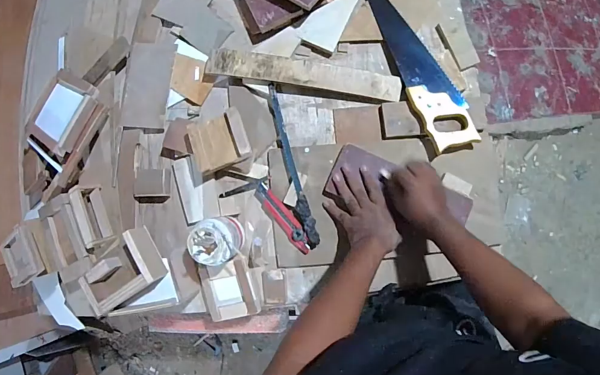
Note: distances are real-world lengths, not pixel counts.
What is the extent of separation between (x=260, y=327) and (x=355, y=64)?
1.962ft

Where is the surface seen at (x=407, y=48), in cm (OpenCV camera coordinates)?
(21.0, -28.4, 69.2)

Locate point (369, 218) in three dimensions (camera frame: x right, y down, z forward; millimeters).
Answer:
(120, 55, 637)

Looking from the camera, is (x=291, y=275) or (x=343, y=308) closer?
(x=343, y=308)

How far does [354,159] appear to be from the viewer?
677 millimetres

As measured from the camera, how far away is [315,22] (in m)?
0.706

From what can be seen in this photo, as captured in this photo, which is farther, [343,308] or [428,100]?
[428,100]

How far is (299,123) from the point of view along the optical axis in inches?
28.49

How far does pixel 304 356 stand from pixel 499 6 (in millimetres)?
1546

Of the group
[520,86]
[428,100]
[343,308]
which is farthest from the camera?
[520,86]

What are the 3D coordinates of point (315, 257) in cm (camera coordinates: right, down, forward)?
(2.8, 13.2, 69.1)

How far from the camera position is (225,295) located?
1.011 metres

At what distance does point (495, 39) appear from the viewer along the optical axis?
1.270 meters

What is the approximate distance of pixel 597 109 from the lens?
1.215 m

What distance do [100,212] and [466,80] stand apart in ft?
2.638

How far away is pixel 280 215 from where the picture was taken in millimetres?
696

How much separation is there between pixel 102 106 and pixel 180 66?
0.611 ft

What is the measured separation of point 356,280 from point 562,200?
4.437 feet

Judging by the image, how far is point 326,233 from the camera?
2.273 feet

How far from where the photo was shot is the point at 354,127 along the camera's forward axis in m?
0.713

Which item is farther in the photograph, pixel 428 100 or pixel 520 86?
pixel 520 86

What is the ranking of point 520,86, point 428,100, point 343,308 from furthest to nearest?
point 520,86 → point 428,100 → point 343,308

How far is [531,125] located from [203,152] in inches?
50.12
